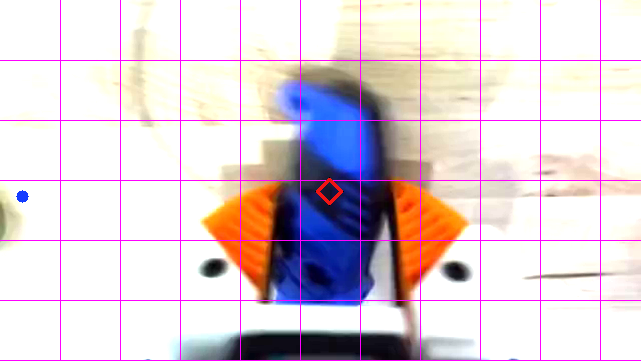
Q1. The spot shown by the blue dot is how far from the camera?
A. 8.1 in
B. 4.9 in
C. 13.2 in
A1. A

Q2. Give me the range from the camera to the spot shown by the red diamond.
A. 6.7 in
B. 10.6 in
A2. A

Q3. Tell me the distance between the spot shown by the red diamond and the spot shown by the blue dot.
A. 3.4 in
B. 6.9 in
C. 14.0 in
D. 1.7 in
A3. B

